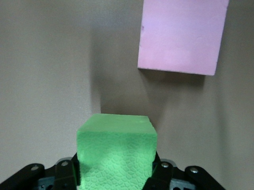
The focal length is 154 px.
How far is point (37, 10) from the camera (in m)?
0.166
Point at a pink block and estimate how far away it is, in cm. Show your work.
Pixel: (182, 35)
Opposite edges: (141, 29), (221, 38)
Apparent size = √((221 - 141)² + (38 - 29)²) = 81 px
Actual size ≈ 6.1 cm
Depth = focal length · actual size / apparent size = 154 · 6.1 / 81 = 11.6 cm
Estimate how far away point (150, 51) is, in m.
0.117
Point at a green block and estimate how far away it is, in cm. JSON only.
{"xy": [115, 148], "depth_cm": 11.5}
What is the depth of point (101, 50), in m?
0.173
